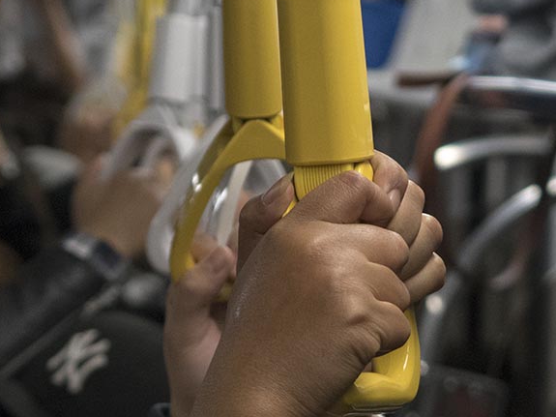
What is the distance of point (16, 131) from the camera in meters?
4.28

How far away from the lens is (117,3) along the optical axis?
4.67 meters

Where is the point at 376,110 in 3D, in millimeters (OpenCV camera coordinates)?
(301, -297, 4142)

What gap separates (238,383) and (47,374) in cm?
98

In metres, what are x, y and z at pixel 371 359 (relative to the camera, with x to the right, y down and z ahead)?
(0.04, 0.06, 0.57)

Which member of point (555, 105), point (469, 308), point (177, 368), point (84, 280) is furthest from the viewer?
point (469, 308)

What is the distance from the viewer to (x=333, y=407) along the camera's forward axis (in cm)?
58

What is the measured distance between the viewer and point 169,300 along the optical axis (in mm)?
851

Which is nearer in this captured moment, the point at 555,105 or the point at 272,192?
the point at 272,192

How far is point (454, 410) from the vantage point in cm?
233

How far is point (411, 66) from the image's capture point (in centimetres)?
394

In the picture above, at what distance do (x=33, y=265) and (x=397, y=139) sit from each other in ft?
8.45

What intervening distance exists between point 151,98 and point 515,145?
4.85 ft

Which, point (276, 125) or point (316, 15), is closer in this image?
point (316, 15)

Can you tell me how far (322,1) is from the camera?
599 mm

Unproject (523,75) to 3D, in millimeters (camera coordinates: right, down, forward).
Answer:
(353, -192, 1943)

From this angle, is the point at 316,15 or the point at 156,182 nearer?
the point at 316,15

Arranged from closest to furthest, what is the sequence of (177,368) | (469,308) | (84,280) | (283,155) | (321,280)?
(321,280)
(283,155)
(177,368)
(84,280)
(469,308)

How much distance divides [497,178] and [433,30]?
24.9 inches

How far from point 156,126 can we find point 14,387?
0.40m

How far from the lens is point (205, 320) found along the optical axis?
2.82ft

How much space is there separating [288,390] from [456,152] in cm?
205

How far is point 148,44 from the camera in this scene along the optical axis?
2315 millimetres
